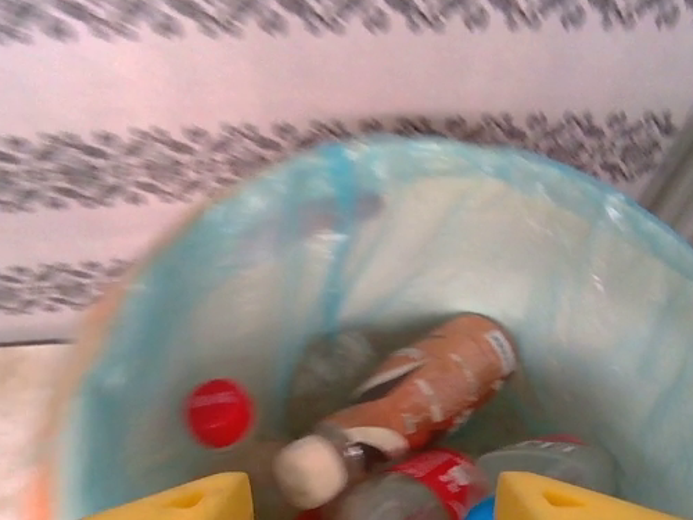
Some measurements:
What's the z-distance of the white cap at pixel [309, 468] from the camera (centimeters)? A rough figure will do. 26 centimeters
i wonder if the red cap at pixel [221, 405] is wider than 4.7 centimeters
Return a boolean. false
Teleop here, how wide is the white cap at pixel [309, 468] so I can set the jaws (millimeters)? 33 millimeters
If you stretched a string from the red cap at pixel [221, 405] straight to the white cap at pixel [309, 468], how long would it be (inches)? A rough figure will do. 2 inches
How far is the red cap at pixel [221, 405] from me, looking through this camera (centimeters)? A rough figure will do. 25 centimeters
